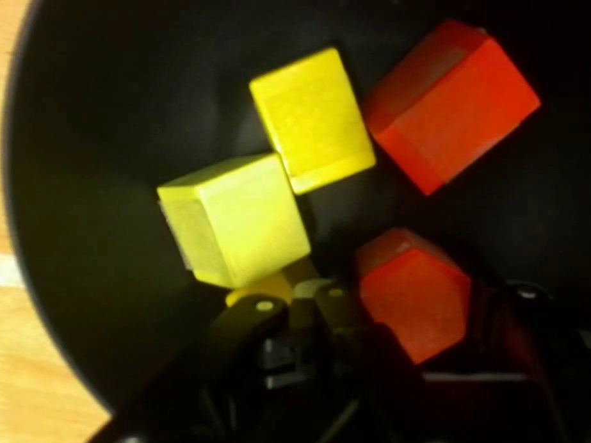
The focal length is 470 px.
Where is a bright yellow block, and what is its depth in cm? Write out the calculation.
Location: (304, 95)
Edges: (290, 64), (337, 180)
Size in pixels = √((337 − 290)² + (180 − 64)²) = 125 px
Physical size ≈ 3.9 cm
Distance from the camera = focal length × physical size / size in pixels = 470 × 3.9 / 125 = 14.7 cm
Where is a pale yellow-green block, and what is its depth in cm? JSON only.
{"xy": [230, 207], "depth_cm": 14.2}
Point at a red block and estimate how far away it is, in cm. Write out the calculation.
Location: (454, 98)
Edges: (386, 152), (504, 54)
Size in pixels = √((504 − 386)² + (152 − 54)²) = 153 px
Physical size ≈ 4.2 cm
Distance from the camera = focal length × physical size / size in pixels = 470 × 4.2 / 153 = 12.9 cm
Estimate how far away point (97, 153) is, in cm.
13.5
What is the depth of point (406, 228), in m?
0.178
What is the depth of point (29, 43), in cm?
9.9
